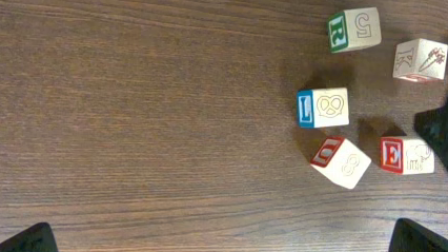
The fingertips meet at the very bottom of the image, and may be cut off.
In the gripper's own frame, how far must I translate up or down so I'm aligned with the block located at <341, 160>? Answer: 78 millimetres down.
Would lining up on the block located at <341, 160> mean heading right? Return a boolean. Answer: true
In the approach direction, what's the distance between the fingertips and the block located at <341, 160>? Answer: Roughly 161 millimetres.
